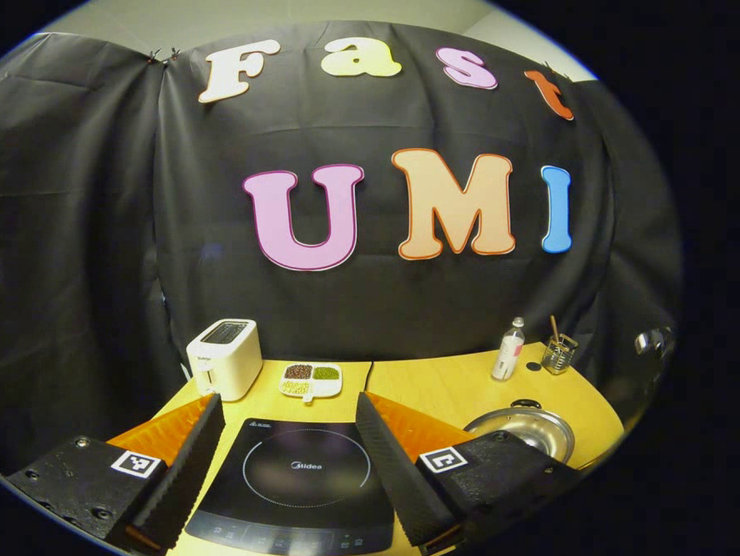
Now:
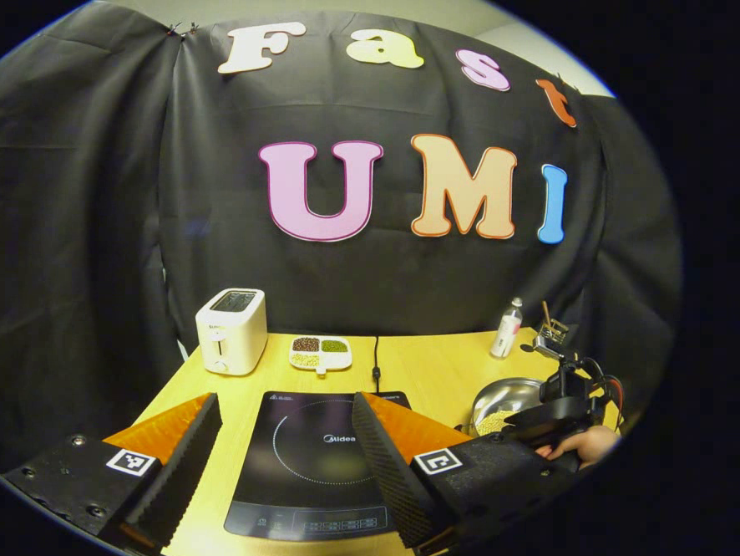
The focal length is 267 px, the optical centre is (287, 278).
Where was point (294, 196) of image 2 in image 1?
[280, 227]
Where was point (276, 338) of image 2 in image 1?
[271, 364]
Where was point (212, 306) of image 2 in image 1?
[203, 338]
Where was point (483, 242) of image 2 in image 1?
[480, 259]
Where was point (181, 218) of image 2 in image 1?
[176, 251]
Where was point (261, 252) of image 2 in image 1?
[253, 283]
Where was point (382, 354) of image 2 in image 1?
[374, 380]
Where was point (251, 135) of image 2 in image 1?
[235, 165]
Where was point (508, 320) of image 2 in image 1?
[508, 342]
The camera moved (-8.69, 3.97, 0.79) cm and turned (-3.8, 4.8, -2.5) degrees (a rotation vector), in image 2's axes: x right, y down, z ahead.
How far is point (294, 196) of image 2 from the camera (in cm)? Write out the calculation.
Same point in image 1: (280, 227)
Lens distortion: too large to triangulate
Depth by eye ≈ 65.8 cm
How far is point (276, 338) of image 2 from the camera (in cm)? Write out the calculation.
Same point in image 1: (271, 364)
Lens distortion: too large to triangulate
Depth by eye ≈ 74.1 cm
